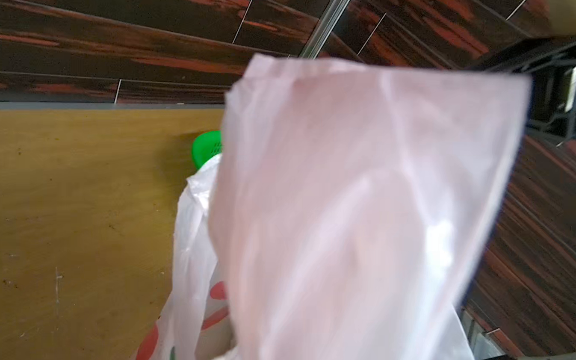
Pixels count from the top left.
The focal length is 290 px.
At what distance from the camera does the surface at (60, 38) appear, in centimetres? 42.5 centimetres.
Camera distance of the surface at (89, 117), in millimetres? 495 millimetres.
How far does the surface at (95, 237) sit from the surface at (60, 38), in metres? 0.298 metres.
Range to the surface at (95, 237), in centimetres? 37.7 centimetres.
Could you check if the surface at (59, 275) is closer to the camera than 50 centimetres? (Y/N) Y.
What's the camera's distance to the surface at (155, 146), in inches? 21.0 inches.
